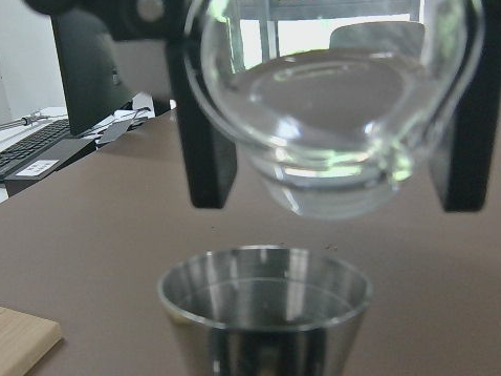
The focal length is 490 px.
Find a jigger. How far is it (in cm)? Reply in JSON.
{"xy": [265, 318], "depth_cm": 18.2}
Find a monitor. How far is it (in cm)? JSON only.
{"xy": [95, 92], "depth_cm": 97.8}
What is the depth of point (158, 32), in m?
0.099
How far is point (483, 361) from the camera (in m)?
0.375
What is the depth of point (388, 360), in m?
0.384
